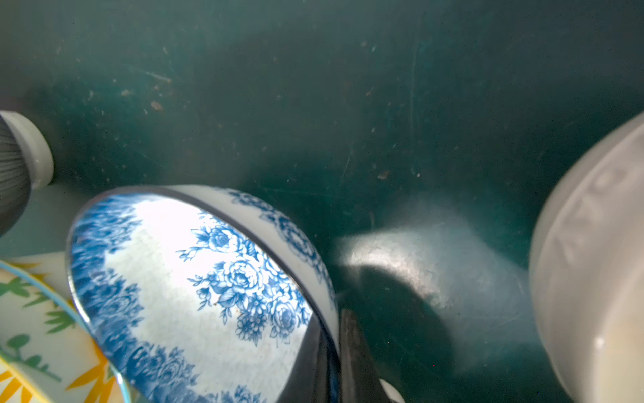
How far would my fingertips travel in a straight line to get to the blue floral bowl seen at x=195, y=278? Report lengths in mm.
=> About 77 mm.
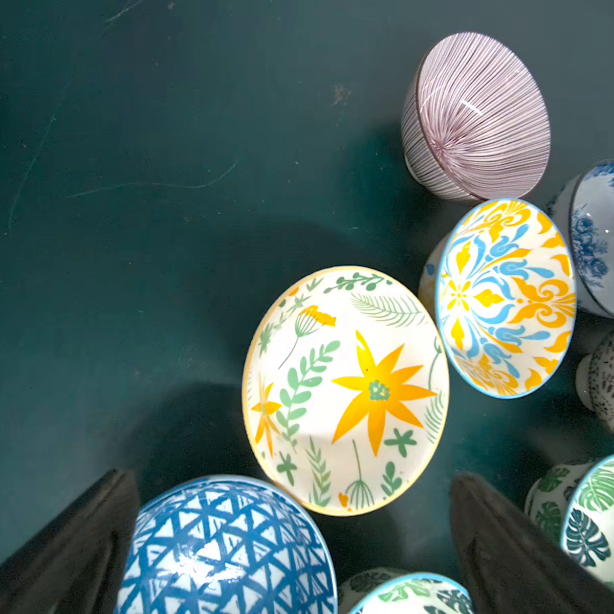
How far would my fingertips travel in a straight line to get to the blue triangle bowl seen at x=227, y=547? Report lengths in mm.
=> About 133 mm.
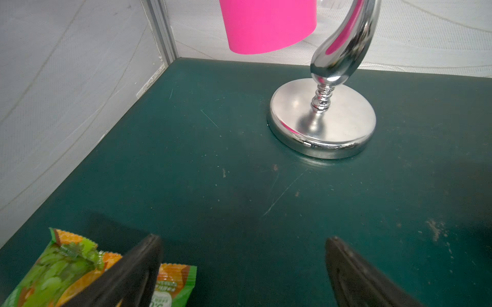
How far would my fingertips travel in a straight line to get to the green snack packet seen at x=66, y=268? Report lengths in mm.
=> About 135 mm.
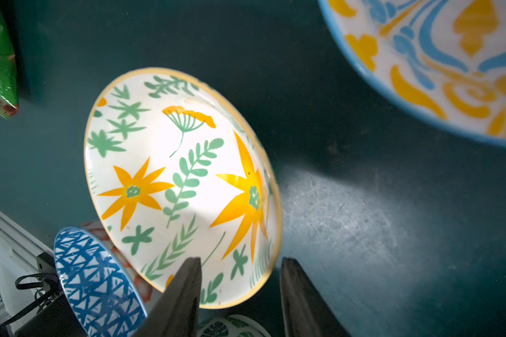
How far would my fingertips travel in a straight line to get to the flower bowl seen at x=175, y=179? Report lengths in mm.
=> About 78 mm.
